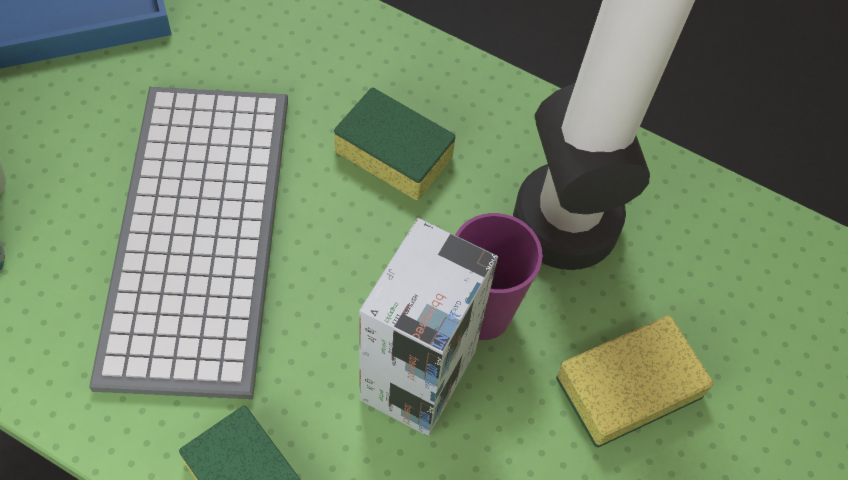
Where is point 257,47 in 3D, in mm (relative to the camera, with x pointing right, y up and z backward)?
(-164, 189, -1032)

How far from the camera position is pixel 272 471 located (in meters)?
0.794

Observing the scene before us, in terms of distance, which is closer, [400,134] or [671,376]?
[671,376]

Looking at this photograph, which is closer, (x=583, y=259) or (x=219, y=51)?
(x=583, y=259)

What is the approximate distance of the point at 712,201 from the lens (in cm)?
97.1

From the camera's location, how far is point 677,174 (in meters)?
0.984

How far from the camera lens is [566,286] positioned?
0.920m

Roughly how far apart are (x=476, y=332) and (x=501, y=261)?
74 mm

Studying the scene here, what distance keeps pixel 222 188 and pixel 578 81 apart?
34.4 centimetres

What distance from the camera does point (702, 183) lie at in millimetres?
980

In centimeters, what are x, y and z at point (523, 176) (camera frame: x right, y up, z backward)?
(9.2, 5.9, -97.4)

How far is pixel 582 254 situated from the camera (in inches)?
35.44

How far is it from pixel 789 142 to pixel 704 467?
3.846ft

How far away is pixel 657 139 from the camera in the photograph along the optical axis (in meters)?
1.002

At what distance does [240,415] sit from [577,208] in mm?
312

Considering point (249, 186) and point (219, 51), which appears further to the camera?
point (219, 51)

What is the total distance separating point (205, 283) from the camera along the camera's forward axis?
2.901 ft

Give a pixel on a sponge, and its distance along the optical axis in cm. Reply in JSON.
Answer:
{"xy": [394, 143], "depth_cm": 94.1}
